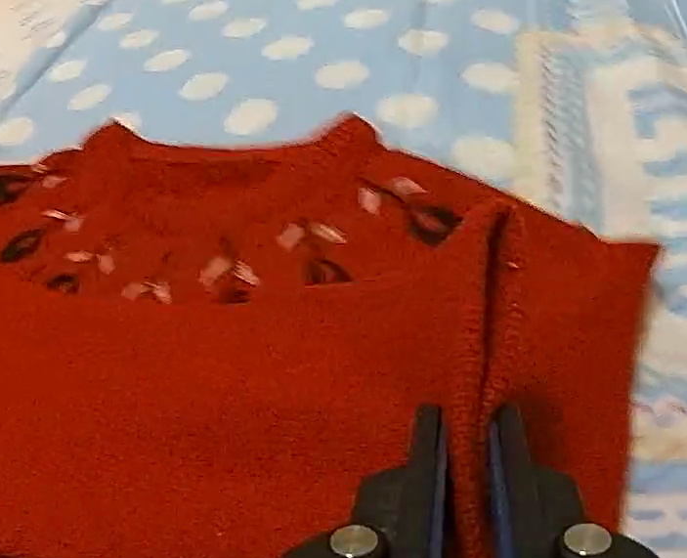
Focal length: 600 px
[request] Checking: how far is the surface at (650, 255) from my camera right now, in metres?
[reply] About 0.210 m.
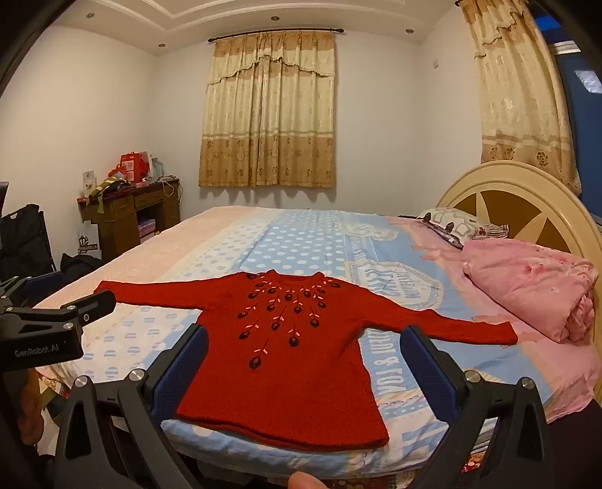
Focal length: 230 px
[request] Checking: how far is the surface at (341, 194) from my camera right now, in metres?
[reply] About 2.347 m.
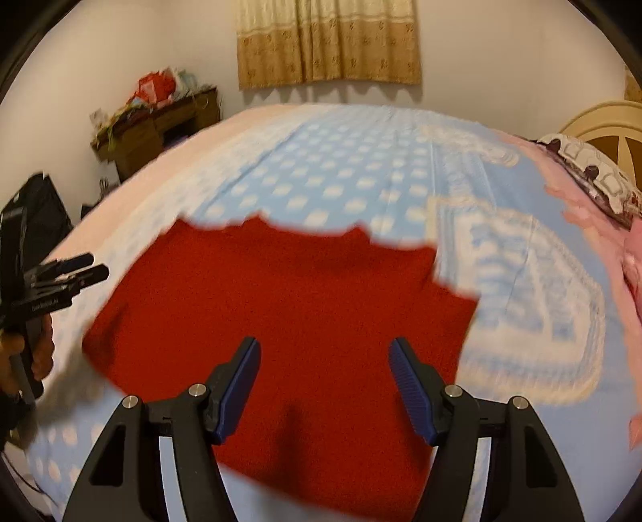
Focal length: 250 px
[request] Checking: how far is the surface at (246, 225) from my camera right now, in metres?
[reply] About 0.313 m.
